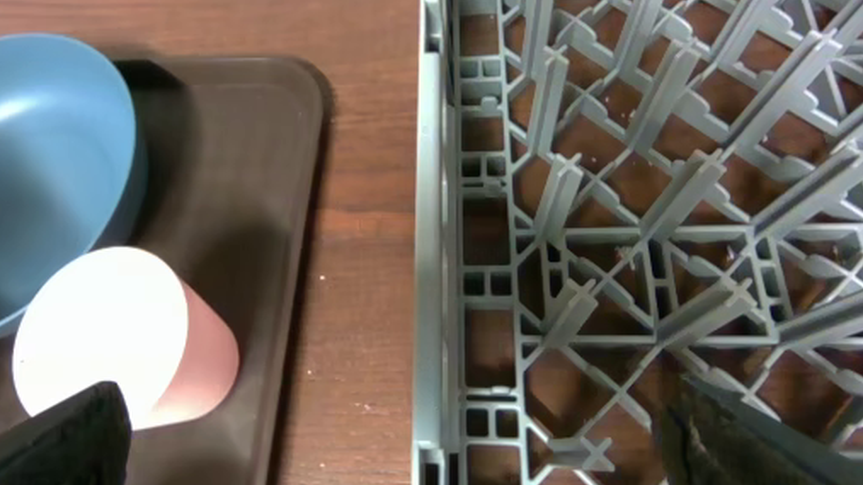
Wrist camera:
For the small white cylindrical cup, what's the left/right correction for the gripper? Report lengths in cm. Left 10.8 centimeters.
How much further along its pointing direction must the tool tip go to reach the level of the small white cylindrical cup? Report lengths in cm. Roughly 11.4 centimeters.
